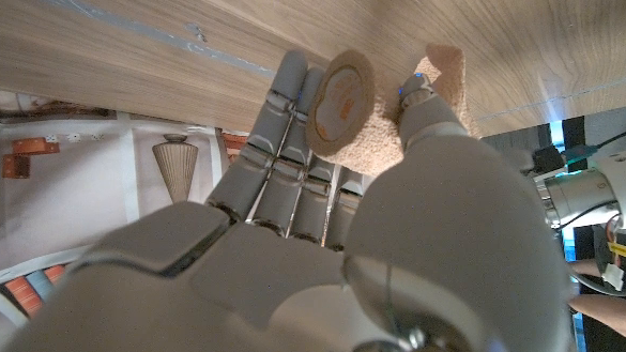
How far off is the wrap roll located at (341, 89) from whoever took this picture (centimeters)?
10.8 centimeters
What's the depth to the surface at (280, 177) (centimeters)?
11.0 centimeters
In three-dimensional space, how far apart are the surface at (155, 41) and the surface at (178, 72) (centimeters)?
6.2 centimeters
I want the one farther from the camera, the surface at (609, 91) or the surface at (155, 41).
the surface at (609, 91)
